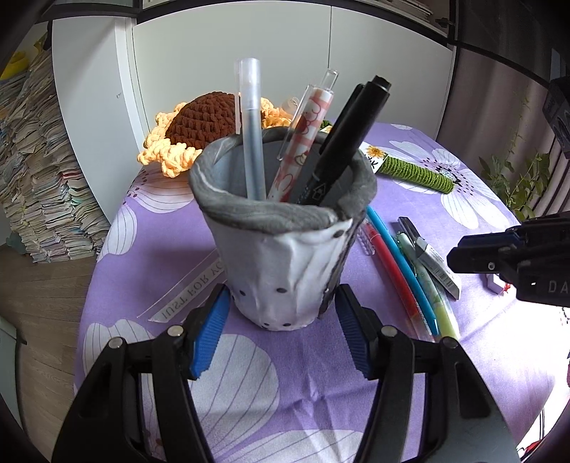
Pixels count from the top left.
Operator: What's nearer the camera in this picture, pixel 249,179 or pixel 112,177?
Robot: pixel 249,179
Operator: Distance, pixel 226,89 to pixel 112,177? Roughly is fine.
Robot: approx. 17 inches
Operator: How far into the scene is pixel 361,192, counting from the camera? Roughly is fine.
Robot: approx. 3 inches
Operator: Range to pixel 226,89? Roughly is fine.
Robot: approx. 19 inches
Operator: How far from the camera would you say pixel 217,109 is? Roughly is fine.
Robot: approx. 8 inches
